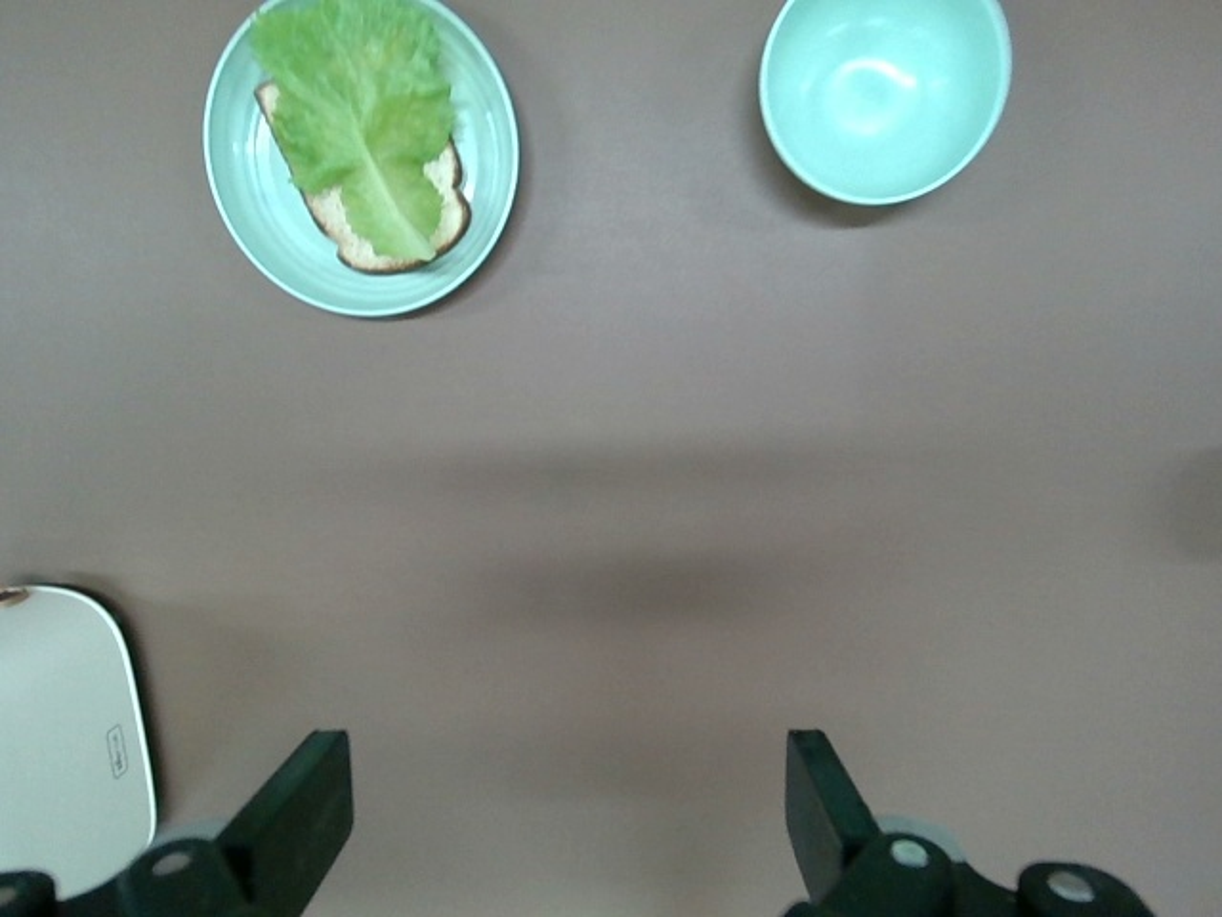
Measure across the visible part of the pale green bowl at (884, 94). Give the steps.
Real size ≈ 13.5 cm
Edges: (760, 102), (1005, 102)
Apparent size = 1005 − 760 = 245 px
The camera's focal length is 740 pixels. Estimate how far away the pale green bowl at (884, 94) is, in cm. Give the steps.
Depth = focal length × real size / apparent size = 740 × 13.5 / 245 = 40.8 cm
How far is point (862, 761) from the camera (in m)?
0.55
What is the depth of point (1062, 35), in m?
0.44
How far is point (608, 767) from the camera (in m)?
0.56
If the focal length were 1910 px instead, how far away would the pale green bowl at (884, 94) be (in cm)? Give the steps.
Depth = focal length × real size / apparent size = 1910 × 13.5 / 245 = 105.2 cm
